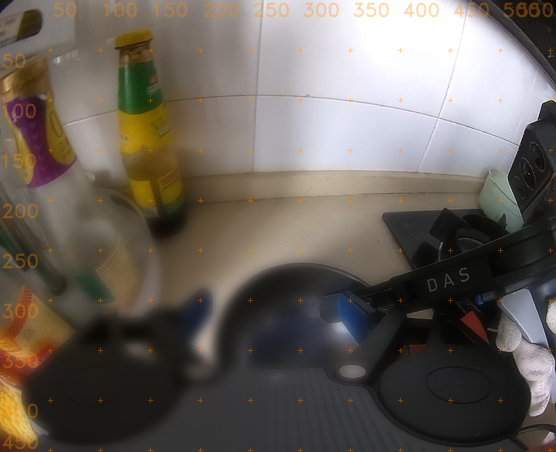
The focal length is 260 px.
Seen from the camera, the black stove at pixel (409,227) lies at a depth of 15.6 inches.
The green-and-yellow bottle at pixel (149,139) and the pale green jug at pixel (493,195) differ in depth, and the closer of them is the green-and-yellow bottle.
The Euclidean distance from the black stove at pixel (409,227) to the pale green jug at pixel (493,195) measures 9.7 inches.
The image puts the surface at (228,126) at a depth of 13.3 inches.
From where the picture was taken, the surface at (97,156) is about 12.3 inches away.
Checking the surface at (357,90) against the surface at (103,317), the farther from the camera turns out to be the surface at (357,90).
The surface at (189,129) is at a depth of 12.8 inches.
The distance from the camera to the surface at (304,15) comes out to 9.3 inches.
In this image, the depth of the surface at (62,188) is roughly 4.8 inches.
